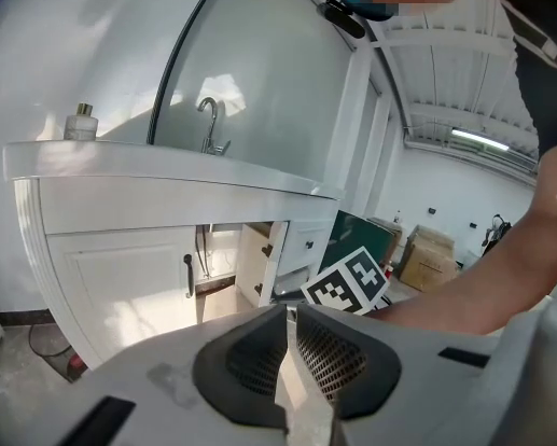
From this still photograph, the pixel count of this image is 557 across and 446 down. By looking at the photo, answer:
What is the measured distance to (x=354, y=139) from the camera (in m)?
1.596

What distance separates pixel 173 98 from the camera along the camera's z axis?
58.8 centimetres

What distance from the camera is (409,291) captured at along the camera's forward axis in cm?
133.7

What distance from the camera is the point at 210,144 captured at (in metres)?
0.628

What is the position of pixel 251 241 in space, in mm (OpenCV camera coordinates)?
(-107, 75, 639)

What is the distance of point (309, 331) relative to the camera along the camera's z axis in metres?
0.090

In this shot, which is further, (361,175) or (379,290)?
(361,175)

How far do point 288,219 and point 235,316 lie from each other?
0.419 metres

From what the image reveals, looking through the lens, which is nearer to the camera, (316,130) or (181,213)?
(181,213)

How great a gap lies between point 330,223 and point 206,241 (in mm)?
610

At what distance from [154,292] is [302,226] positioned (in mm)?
467

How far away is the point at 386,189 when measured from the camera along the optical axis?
320.5cm

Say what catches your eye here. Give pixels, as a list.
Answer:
- tap (210,123)

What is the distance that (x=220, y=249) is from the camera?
34.09 inches

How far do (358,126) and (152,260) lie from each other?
2066 mm

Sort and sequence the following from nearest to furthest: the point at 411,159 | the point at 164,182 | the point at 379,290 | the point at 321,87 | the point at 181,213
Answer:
1. the point at 379,290
2. the point at 164,182
3. the point at 181,213
4. the point at 321,87
5. the point at 411,159

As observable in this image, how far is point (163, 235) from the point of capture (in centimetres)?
26.8

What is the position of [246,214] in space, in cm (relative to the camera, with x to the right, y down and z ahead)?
(-7.7, -1.9, 38.4)
